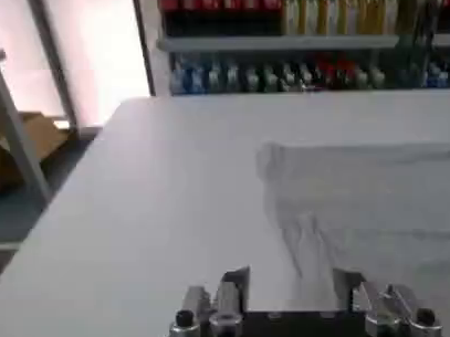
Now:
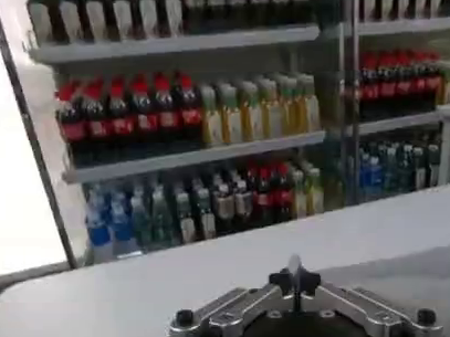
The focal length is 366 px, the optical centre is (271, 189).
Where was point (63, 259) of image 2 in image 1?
hidden
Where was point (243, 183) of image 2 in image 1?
[309, 76]
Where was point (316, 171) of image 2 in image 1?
[381, 76]
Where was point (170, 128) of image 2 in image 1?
[251, 11]
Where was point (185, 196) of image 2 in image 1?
[255, 78]
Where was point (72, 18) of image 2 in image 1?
out of view
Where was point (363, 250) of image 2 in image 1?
[377, 118]
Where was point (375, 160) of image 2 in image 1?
[444, 76]
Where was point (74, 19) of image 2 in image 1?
out of view
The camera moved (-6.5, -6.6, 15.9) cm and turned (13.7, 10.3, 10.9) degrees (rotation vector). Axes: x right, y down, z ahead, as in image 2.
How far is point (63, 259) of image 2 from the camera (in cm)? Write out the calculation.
Match in image 1: hidden, so can't triangulate
Depth by eye ≈ 179.9 cm
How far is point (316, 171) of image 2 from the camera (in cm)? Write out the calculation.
Match in image 1: (381, 76)
Lens distortion: small
Corrected for the turn = (381, 76) rotated by (-13.7, -10.3, -10.9) degrees = (296, 158)
Parallax in x = 296 - 316 = -20 px
Pixels from centre = 296 - 271 = 25 px
Depth = (focal length · move right - pixels from centre · move ahead) / parallax = (366 · (-6.5) - 25 · 15.9) / (-20) = (-2379 - 397.5) / (-20) = -2776.5 / (-20) = 138.8 cm
